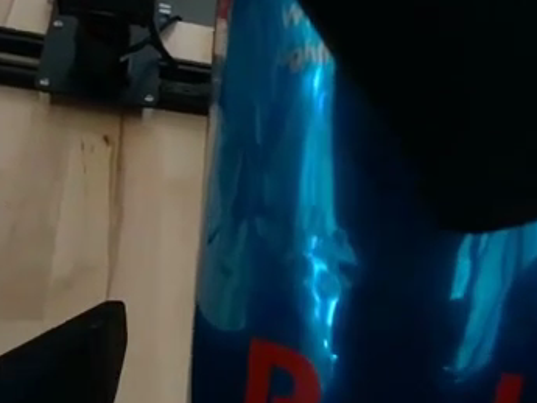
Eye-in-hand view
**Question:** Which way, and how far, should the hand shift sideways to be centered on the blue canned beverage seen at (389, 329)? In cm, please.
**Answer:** 0.5 right

